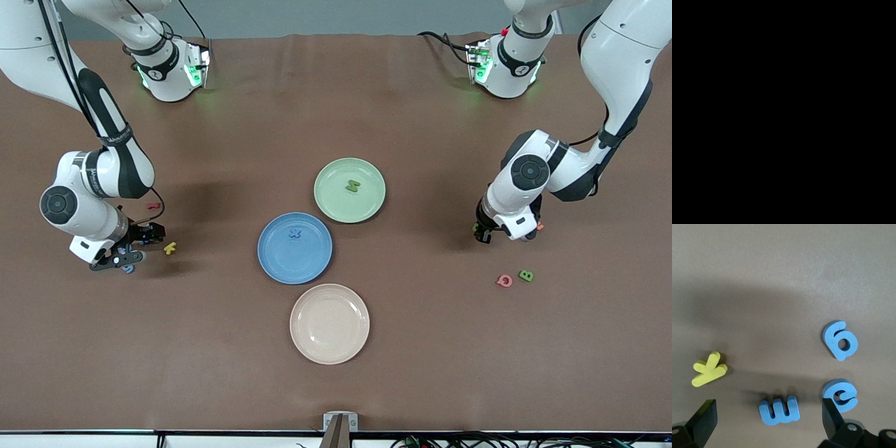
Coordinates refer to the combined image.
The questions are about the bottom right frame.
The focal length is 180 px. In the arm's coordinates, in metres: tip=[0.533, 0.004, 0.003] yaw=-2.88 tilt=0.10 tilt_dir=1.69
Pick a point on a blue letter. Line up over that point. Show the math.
Blue letter: at (779, 410)
Spot straight below the gripper: (770, 396)
Gap right in the picture ≈ 0.009 m
Gap up in the picture ≈ -0.011 m
Picture right, in the arm's axes = (cos(yaw), sin(yaw)) = (cos(-2.88), sin(-2.88)) = (-0.966, -0.259)
Picture up, in the arm's axes = (-sin(yaw), cos(yaw)) = (0.259, -0.966)
Move = gap right · picture right + gap up · picture up = 0.009 · (-0.966, -0.259) + (-0.011) · (0.259, -0.966) = (-0.012, 0.008) m
Target = tip + move = (0.533, 0.004) + (-0.012, 0.008) = (0.521, 0.012) m
Length of the move = √((-0.012)² + 0.008²) = 0.014 m
Lined up already (within 0.02 m)? 0.014 < 0.02, so yes
